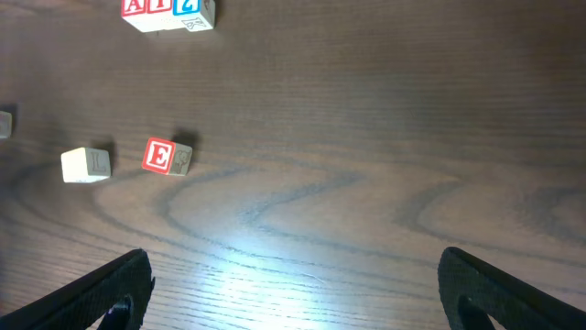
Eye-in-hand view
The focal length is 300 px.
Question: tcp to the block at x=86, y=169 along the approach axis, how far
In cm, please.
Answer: 18.9 cm

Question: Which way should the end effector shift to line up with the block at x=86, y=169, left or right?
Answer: Left

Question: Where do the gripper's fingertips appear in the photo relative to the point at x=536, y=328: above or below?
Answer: Above

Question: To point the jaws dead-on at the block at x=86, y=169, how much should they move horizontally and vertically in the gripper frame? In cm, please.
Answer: Left 20.2 cm, then down 5.4 cm

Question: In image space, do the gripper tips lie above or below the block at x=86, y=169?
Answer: Below

